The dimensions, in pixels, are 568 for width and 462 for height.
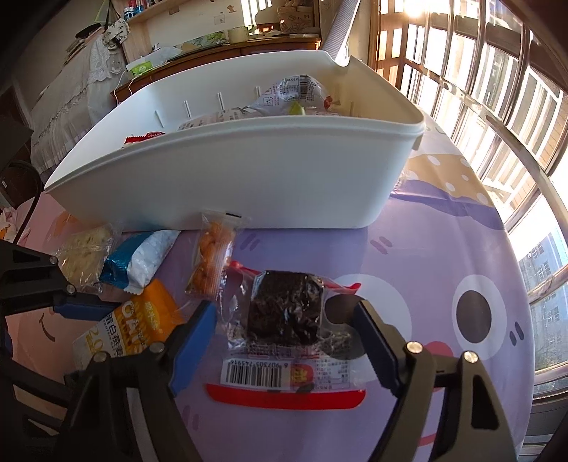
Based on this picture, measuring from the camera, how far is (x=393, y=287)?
12.7cm

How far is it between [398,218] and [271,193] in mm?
104

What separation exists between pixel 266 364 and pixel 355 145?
12.0 cm

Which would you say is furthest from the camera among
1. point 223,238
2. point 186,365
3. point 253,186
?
point 223,238

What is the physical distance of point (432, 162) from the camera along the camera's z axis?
19.2cm

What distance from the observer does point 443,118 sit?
0.348 metres

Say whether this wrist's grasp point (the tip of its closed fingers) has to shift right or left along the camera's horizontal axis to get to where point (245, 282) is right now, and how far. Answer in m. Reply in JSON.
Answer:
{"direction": "left", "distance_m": 0.025}

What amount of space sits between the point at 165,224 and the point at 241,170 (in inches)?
3.51

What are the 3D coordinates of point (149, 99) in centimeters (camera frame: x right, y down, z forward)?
(-21.9, -23.5, 24.1)

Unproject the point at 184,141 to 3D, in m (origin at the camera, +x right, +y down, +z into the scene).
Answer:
(-0.047, -0.048, 0.085)

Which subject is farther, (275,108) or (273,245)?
(275,108)

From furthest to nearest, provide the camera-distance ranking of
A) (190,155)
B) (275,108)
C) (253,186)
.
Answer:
(275,108), (253,186), (190,155)

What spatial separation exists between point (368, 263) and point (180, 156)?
13.0 centimetres

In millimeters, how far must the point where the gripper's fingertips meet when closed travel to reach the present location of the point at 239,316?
30

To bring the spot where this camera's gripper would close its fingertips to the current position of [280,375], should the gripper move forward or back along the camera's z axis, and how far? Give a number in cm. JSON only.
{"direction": "back", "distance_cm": 2.5}

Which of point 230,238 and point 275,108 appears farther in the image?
point 275,108

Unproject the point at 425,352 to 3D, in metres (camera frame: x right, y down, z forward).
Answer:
(0.055, 0.042, 0.064)

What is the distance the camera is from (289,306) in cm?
10.9

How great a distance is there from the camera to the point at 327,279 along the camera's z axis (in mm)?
133

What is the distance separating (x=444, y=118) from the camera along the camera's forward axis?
342 millimetres

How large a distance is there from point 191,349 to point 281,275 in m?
0.061

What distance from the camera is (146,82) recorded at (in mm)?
721

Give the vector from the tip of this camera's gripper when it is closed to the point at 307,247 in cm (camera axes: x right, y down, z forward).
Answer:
(1.4, -3.5, 1.9)

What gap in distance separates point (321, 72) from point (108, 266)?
326 mm

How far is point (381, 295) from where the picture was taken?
0.125 meters

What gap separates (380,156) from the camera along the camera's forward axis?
8.8cm
